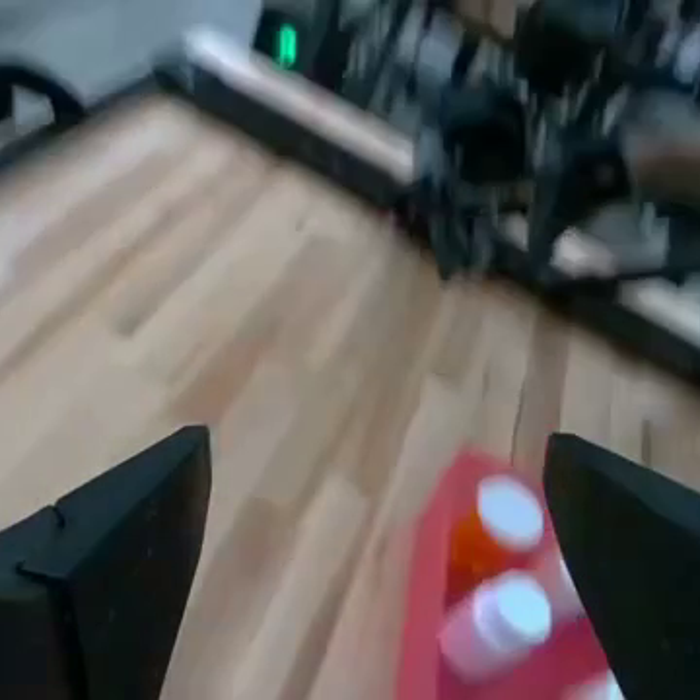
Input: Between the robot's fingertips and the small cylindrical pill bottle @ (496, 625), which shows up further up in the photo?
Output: the robot's fingertips
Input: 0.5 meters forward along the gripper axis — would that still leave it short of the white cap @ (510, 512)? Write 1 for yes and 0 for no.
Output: 0
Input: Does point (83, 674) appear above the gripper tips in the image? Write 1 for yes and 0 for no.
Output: 0
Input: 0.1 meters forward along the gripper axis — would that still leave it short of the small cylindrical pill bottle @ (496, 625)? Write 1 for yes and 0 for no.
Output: 1
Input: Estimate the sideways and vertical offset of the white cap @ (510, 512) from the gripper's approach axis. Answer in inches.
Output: 4.1 inches to the right, 7.1 inches down
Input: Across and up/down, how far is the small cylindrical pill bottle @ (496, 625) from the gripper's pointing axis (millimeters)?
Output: 83 millimeters to the right, 211 millimeters down
